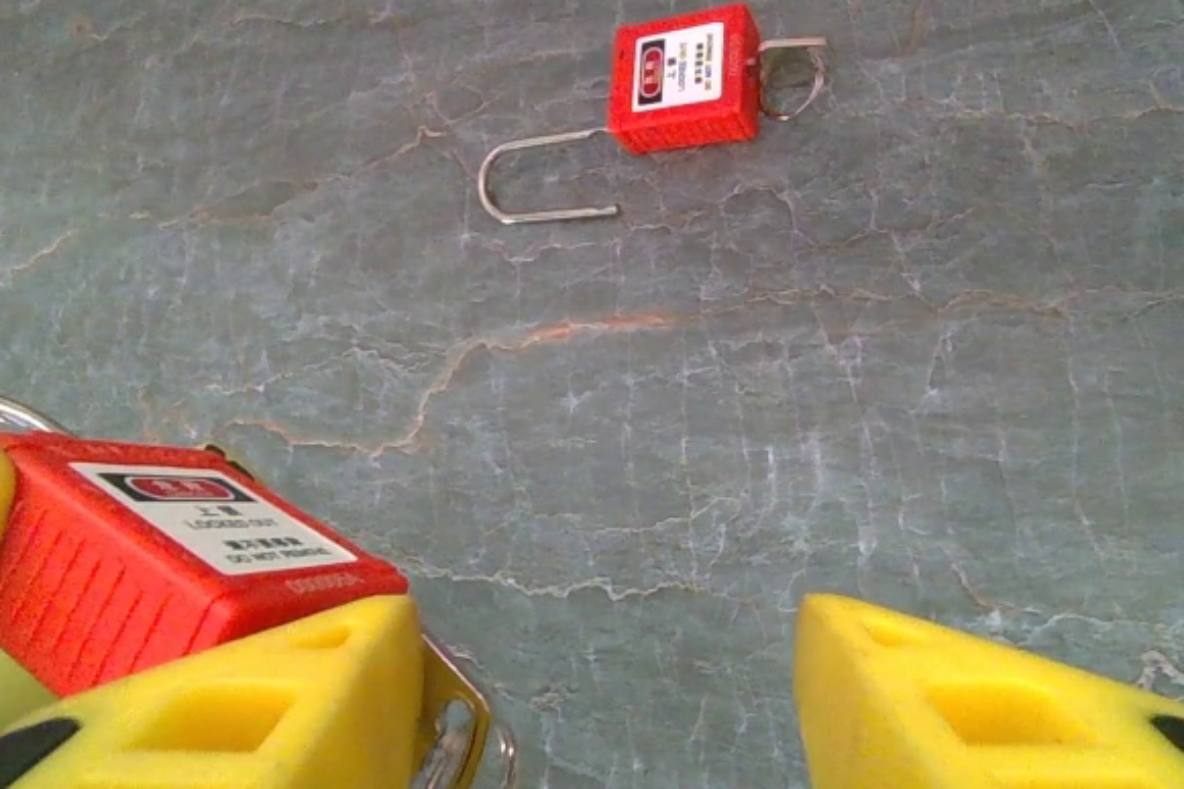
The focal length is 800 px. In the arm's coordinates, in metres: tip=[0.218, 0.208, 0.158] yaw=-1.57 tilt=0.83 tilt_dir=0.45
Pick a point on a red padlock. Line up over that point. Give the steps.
Red padlock: at (689, 70)
Spot straight below the gripper: (830, 589)
Error right in the image ≈ -0.027 m
Error up in the image ≈ 0.156 m
Image right, in the arm's axes = (cos(yaw), sin(yaw)) = (cos(-1.57), sin(-1.57)) = (0.001, -1.000)
Image up, in the arm's axes = (-sin(yaw), cos(yaw)) = (1.000, 0.001)
Move = error right * image right + error up * image up = -0.027 * (0.001, -1.000) + 0.156 * (1.000, 0.001) = (0.156, 0.027) m
New position = tip + move = (0.218, 0.208) + (0.156, 0.027) = (0.374, 0.235) m
Distance to move = sqrt(0.156^2 + 0.027^2) = 0.158 m
Lined up already (within 0.02 m)? 0.158 >= 0.02, so no
